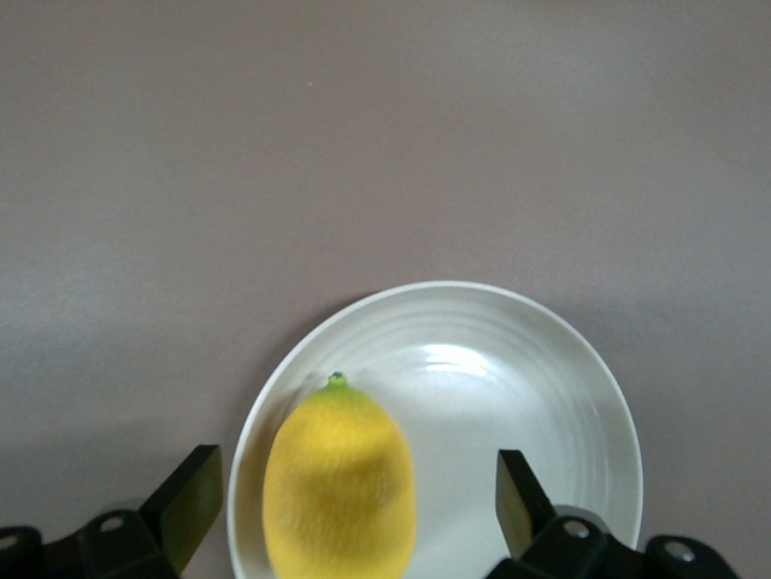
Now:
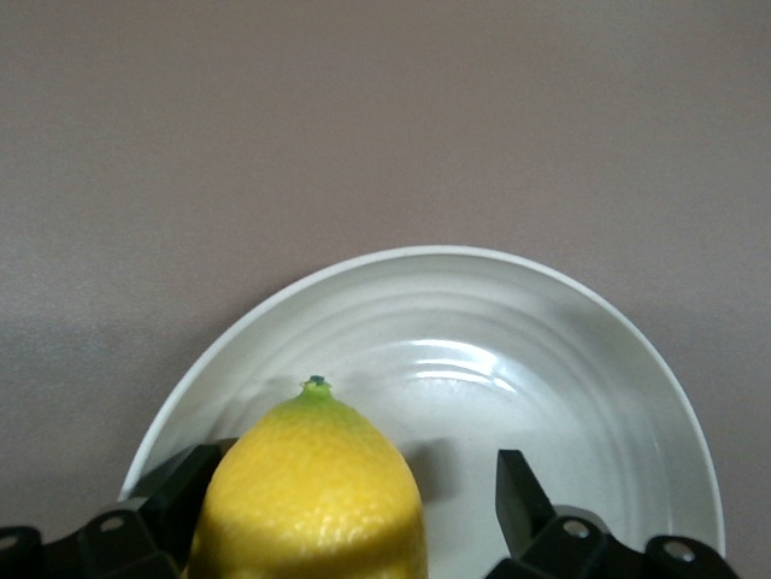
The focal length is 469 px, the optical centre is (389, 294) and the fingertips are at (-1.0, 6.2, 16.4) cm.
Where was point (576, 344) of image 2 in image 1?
[539, 344]
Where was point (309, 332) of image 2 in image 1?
[348, 342]
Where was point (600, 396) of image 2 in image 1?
[557, 381]
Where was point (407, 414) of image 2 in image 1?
[418, 397]
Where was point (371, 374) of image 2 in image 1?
[392, 369]
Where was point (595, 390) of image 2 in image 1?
[554, 376]
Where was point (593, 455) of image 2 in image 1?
[553, 423]
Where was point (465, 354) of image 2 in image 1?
[459, 353]
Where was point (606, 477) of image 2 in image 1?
[563, 438]
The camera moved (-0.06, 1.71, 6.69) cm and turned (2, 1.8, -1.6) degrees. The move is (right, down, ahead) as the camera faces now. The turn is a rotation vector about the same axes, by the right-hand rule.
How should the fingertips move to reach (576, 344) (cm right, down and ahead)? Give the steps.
In image 1: (539, 344)
Lens distortion: small
Corrected for the turn = (539, 344) rotated by (-2, -1.8, 1.6) degrees = (522, 364)
Shift in x = 522 - 576 = -54 px
Pixels from centre = 522 - 389 = 133 px
Depth = (focal length * move right - pixels from centre * move ahead) / shift = (469 * (-0.06) - 133 * 6.69) / (-54) = (-28.14 - 889.77) / (-54) = -917.91 / (-54) = 17.0 cm
Right of the camera = (x - centre x) * depth / focal length = (576 - 389) * 17.0 / 469 = 6.8 cm
Down from the camera = (y - centre y) * depth / focal length = (344 - 294) * 17.0 / 469 = 1.8 cm
Offset = (right, down, depth) - fingertips = (6.8, 1.8, 17.0) - (-1.0, 6.2, 16.4) = (7.8, -4.4, 0.6) cm
Between the fingers? no
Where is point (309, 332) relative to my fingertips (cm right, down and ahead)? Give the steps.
In image 1: (348, 342)
Lens distortion: small
Corrected for the turn = (348, 342) rotated by (-2, -1.8, 1.6) degrees = (331, 357)
Shift in y = 357 - 332 = 25 px
Pixels from centre = 357 - 294 = 63 px
Depth = (focal length * move down - pixels from centre * move ahead) / shift = (469 * 1.71 - 63 * 6.69) / 25 = (801.99 - 421.47) / 25 = 380.52 / 25 = 15.2 cm
Right of the camera = (x - centre x) * depth / focal length = (309 - 389) * 15.2 / 469 = -2.6 cm
Down from the camera = (y - centre y) * depth / focal length = (332 - 294) * 15.2 / 469 = 1.2 cm
Offset = (right, down, depth) - fingertips = (-2.6, 1.2, 15.2) - (-1.0, 6.2, 16.4) = (-1.6, -5.0, -1.2) cm
Between the fingers? no
